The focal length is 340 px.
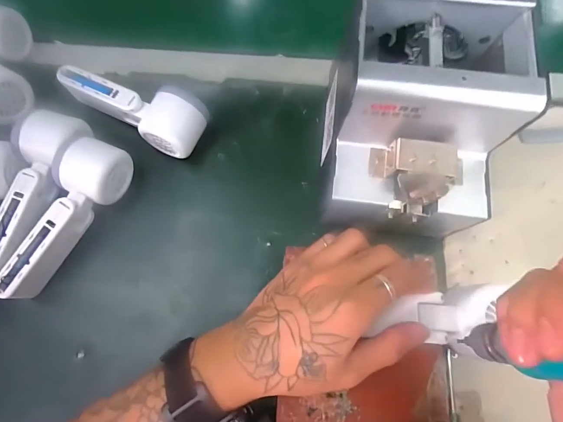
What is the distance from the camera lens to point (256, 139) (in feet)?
1.25

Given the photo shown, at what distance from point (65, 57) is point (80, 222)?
0.708ft

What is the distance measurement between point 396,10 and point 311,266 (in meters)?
0.20

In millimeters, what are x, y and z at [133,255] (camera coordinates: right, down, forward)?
(-148, 44, 330)

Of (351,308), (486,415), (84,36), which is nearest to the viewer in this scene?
(351,308)

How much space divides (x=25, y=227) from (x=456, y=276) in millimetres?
411

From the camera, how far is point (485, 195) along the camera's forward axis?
282mm

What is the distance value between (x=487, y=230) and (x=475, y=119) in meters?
0.12

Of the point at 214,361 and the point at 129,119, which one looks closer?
the point at 214,361

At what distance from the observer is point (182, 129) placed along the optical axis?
32.7 cm

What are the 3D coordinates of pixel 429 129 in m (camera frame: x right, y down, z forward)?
(0.119, -0.066, 0.287)

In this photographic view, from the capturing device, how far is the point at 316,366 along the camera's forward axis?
0.22 m

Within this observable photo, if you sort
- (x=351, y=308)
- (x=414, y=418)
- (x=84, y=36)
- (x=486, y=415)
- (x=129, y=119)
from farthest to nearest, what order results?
(x=84, y=36), (x=129, y=119), (x=486, y=415), (x=414, y=418), (x=351, y=308)

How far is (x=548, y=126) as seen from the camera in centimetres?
39.1

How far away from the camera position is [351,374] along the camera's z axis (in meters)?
0.24

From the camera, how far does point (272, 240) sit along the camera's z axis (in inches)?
13.75

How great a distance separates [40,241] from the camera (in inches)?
11.57

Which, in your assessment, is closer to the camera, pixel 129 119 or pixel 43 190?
pixel 43 190

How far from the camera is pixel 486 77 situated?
233 millimetres

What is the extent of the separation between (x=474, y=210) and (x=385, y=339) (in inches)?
4.84

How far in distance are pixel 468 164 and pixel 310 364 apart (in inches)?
7.93

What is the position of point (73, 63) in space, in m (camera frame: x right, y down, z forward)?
(-0.245, -0.174, 0.383)

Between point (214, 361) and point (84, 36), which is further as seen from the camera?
point (84, 36)
